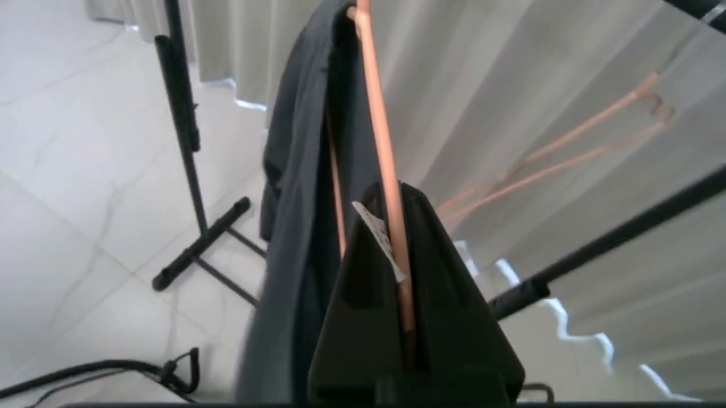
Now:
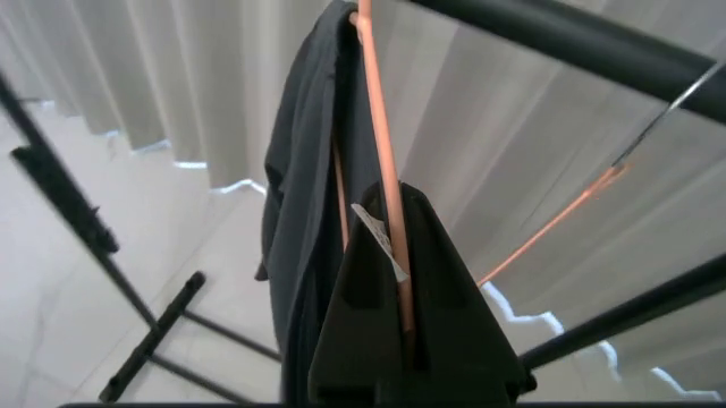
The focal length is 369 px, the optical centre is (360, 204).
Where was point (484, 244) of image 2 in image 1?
[510, 218]
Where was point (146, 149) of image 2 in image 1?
[213, 83]
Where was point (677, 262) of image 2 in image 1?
[688, 259]
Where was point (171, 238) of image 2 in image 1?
[226, 165]
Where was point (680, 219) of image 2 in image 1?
[698, 216]
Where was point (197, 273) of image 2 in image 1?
[245, 198]
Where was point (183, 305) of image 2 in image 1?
[229, 223]
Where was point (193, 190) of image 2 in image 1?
[249, 128]
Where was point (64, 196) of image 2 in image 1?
[179, 87]
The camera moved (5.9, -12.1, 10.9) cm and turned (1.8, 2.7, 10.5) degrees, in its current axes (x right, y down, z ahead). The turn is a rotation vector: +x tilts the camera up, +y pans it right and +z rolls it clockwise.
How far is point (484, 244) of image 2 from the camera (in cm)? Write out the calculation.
Same point in image 1: (510, 218)
Lens distortion: small
Corrected for the turn = (510, 218) rotated by (-1.8, -2.7, -10.5) degrees = (491, 204)
Parallax in y = 204 - 244 = -40 px
Pixels from centre = 204 - 204 = 0 px
Depth = (focal length * move down - pixels from centre * move ahead) / parallax = (369 * (-12.1) - 0 * 10.9) / (-40) = (-4464.9 - 0) / (-40) = -4464.9 / (-40) = 111.6 cm
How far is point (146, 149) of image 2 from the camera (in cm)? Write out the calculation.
Same point in image 1: (213, 83)
Lens distortion: small
Corrected for the turn = (213, 83) rotated by (-1.8, -2.7, -10.5) degrees = (175, 124)
Parallax in x = 175 - 146 = 29 px
Pixels from centre = 175 - 360 = -185 px
Depth = (focal length * move right - pixels from centre * move ahead) / parallax = (369 * 5.9 - (-185) * 10.9) / 29 = (2177.1 - (-2016.5)) / 29 = 4193.6 / 29 = 144.6 cm
